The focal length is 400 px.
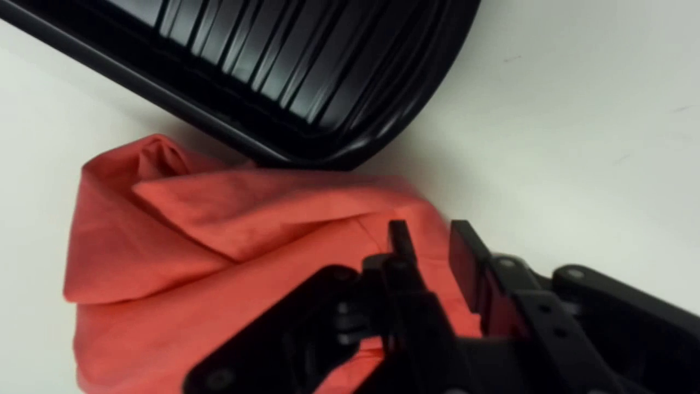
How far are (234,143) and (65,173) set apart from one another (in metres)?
0.126

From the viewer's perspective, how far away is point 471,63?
8.10 inches

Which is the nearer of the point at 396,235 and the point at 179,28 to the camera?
the point at 396,235

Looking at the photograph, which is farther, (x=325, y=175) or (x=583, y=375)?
(x=325, y=175)

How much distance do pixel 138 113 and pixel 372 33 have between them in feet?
0.458

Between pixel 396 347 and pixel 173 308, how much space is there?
14.6 cm

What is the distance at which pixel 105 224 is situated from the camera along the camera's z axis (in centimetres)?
20.2

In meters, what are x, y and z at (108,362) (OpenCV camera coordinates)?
(-0.124, 0.084, 0.205)

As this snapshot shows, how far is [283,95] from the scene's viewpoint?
0.721 ft

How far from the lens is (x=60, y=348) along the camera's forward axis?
324 millimetres

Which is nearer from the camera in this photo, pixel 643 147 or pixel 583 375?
pixel 583 375

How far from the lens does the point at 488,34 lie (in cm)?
19.9

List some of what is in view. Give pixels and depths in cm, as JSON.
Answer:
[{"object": "shirt", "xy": [219, 285], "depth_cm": 19.9}, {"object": "black ribbed tray", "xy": [262, 70], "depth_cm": 21.4}]

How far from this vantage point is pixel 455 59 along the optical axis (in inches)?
7.49

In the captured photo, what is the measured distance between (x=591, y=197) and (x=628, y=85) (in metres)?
0.065

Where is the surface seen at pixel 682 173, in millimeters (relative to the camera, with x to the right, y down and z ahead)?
(185, -14, 225)

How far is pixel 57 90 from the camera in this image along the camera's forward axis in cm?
22.6

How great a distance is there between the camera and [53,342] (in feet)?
1.053
